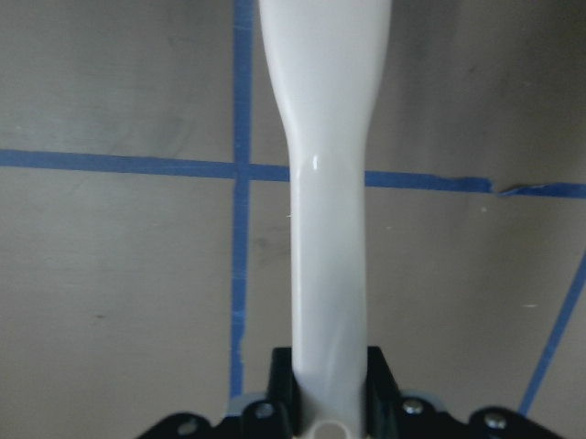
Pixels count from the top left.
* **extra depth of the point at 460,158 over the point at 164,64:** 3.5cm
* **camera-to-point at 153,419 distance:** 33.1cm
* **the point at 319,30 camera depth:** 11.8cm
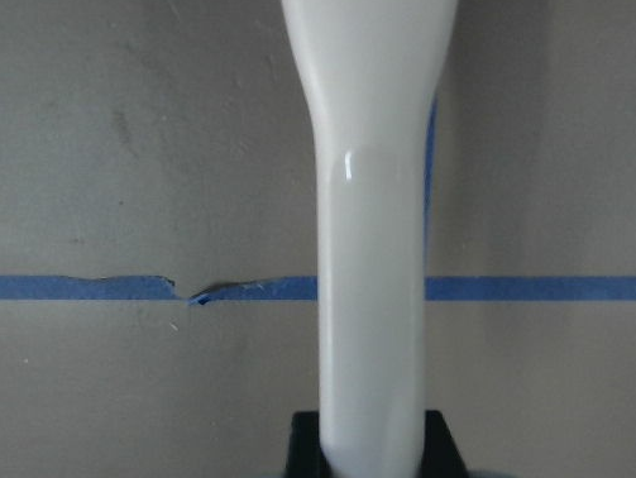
* **camera-to-point at 113,261 distance:** 20.6cm
* **the point at 476,353 camera depth:** 21.8cm
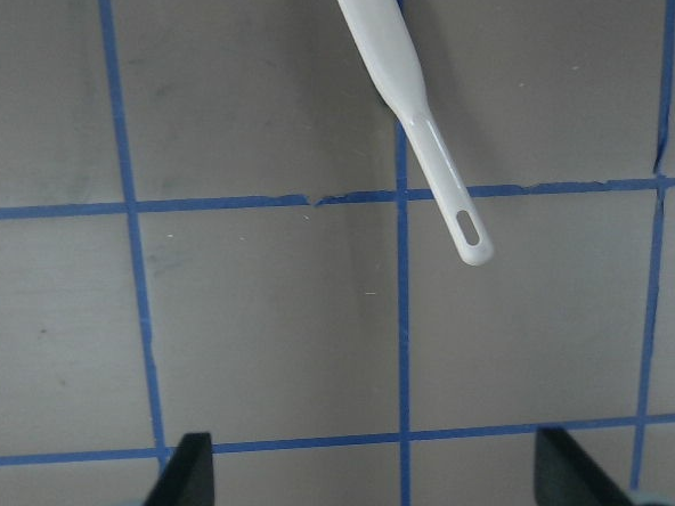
* **camera-to-point at 408,169 distance:** 46.9cm
* **the point at 105,312 camera depth:** 48.5cm
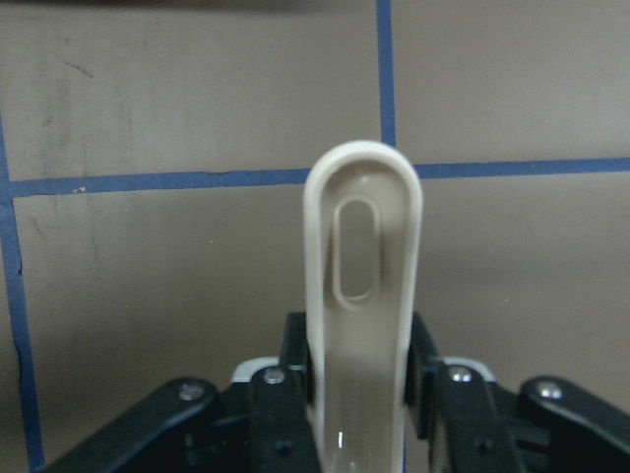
* **camera-to-point at 390,97 distance:** 29.4cm
* **the point at 582,375 camera depth:** 31.8cm
